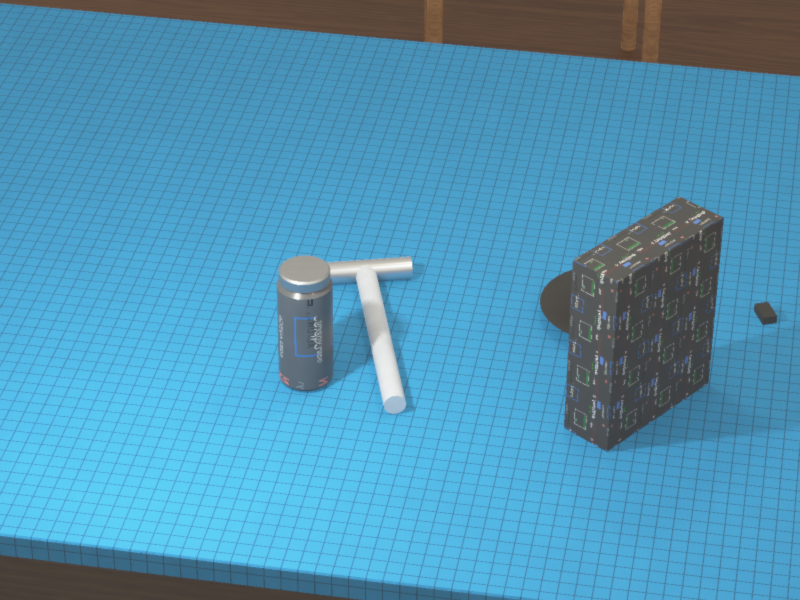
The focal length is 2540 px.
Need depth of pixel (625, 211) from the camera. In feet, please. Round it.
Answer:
10 feet
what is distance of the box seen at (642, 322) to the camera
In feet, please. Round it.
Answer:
9 feet
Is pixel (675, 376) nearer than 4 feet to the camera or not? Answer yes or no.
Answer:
no
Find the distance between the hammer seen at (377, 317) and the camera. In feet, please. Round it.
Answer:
10 feet
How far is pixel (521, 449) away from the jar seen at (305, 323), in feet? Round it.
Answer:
1 foot
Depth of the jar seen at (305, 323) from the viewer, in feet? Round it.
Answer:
9 feet
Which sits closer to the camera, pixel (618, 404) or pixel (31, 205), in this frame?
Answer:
pixel (618, 404)
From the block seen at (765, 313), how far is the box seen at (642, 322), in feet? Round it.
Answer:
1 foot
